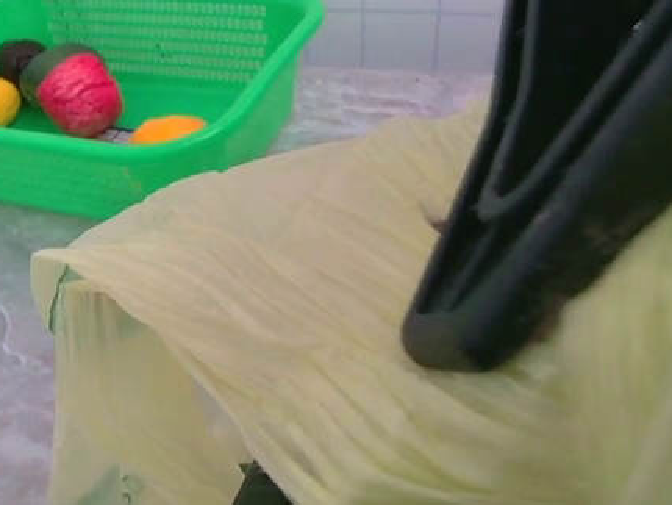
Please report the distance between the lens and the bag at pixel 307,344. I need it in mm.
91mm

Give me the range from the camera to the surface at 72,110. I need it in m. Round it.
0.50m

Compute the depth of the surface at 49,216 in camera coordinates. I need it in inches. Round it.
18in

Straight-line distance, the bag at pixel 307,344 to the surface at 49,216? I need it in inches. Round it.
17in

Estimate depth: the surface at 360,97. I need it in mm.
570mm

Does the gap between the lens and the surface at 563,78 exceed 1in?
yes

